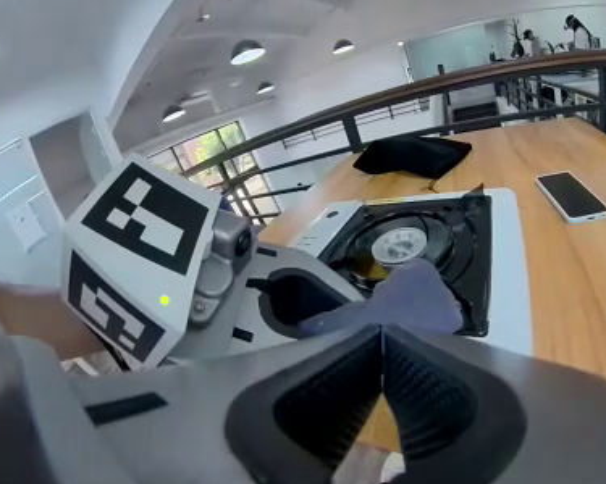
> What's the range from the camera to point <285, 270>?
7.3 inches.
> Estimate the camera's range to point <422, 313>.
5.3 inches.
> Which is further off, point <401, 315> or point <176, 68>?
Point <176, 68>.
